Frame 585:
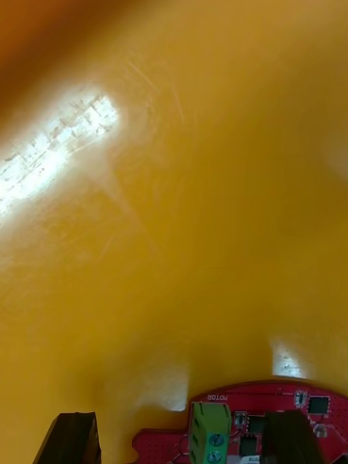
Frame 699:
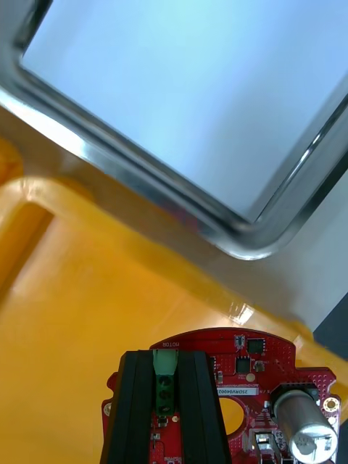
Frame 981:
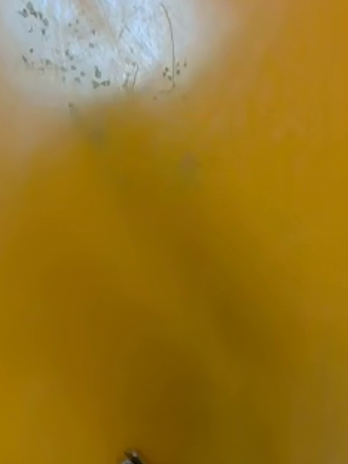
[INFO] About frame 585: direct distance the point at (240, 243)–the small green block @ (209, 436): 5cm
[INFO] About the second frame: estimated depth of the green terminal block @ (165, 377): 9cm
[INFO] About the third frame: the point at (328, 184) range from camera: 12cm
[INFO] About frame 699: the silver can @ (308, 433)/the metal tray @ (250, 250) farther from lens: The metal tray
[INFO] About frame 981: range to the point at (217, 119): 12cm
